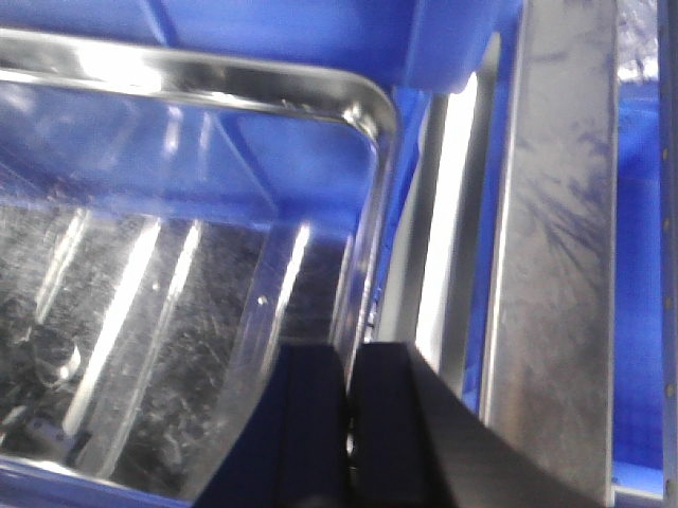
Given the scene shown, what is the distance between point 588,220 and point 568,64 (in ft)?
0.21

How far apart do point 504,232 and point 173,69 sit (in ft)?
0.51

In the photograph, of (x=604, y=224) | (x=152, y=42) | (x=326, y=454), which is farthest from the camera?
(x=152, y=42)

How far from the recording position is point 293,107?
0.762 ft

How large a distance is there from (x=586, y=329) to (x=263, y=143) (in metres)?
0.17

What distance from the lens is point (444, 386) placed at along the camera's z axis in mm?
101

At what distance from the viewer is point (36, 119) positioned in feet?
0.88

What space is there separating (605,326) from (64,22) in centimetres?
24.8

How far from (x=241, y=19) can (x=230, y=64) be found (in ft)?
0.07

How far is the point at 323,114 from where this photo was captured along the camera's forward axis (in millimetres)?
232

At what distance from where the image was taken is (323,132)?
0.794ft

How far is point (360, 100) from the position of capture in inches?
8.61

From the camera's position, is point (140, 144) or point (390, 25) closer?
point (390, 25)

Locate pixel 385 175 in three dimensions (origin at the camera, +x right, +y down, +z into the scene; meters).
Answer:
(0.020, -0.026, 0.222)

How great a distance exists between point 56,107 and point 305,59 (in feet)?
0.43

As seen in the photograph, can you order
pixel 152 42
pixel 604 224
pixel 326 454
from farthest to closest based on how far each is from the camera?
pixel 152 42 → pixel 604 224 → pixel 326 454

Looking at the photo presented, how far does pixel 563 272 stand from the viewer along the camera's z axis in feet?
0.57

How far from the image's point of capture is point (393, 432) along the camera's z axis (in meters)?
0.09

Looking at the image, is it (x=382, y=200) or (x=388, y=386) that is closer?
(x=388, y=386)

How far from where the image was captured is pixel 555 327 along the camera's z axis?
169mm

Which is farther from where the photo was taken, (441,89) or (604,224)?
(441,89)

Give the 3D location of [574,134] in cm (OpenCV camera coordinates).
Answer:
(8.5, -3.7, 19.0)

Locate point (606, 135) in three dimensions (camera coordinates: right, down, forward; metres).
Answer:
(0.096, -0.036, 0.189)
